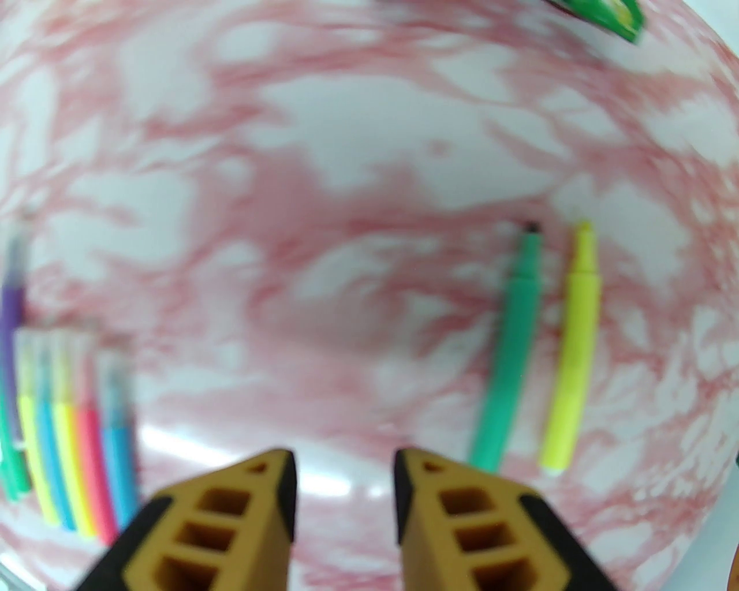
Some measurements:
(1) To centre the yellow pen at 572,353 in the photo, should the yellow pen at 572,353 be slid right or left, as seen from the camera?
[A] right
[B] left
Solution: B
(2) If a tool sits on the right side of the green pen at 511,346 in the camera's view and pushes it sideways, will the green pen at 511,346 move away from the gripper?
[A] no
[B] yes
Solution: A
